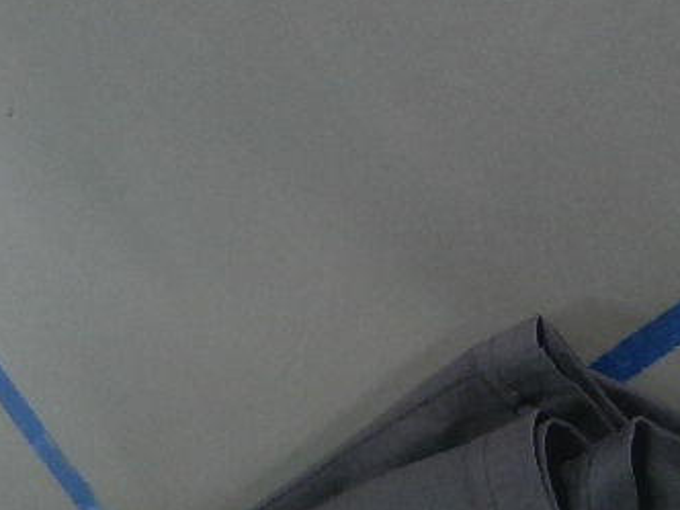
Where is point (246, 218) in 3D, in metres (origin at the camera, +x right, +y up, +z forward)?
(-0.029, 0.012, 0.303)

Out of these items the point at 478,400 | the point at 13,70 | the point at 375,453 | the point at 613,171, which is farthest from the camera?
the point at 13,70

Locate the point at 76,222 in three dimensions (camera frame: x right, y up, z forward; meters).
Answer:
(-0.090, 0.012, 0.329)

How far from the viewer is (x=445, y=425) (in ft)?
0.932

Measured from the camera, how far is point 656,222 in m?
0.254

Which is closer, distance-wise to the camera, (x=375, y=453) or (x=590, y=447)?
(x=590, y=447)

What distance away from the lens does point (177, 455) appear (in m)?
0.332

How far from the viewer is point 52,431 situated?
35.1 centimetres

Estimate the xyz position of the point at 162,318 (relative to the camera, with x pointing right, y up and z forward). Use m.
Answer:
(-0.059, -0.021, 0.323)

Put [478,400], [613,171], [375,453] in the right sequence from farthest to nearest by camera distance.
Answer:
[375,453] > [478,400] > [613,171]

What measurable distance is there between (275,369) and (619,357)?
0.109m

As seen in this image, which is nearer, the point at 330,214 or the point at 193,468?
the point at 330,214

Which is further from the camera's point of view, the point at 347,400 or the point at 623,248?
the point at 347,400

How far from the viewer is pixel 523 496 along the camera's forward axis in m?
0.260

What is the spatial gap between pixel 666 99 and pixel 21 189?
0.218 m

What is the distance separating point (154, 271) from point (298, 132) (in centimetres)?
7.2

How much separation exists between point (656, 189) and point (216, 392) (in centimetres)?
15.6

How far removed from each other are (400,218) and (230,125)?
0.063 metres

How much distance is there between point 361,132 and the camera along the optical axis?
28.1 cm

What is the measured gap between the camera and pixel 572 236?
264mm

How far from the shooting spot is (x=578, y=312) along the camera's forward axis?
26.8 centimetres

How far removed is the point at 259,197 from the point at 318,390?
64 millimetres

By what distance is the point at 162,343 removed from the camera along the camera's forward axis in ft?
1.065
